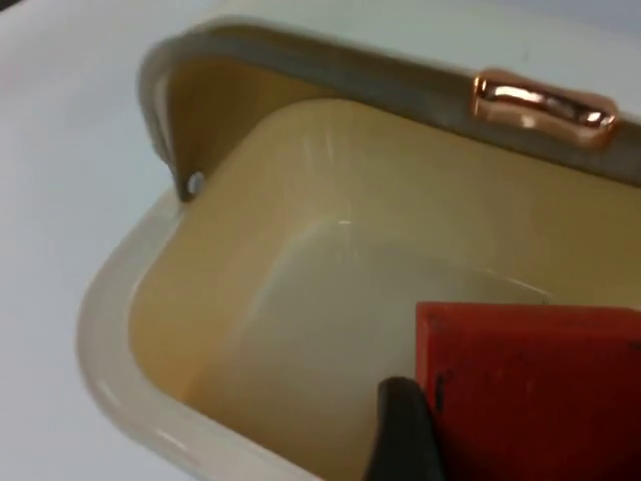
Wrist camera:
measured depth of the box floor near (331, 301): 433 millimeters
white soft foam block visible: N
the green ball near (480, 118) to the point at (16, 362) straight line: no green ball in this image
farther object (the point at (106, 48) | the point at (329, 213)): the point at (106, 48)
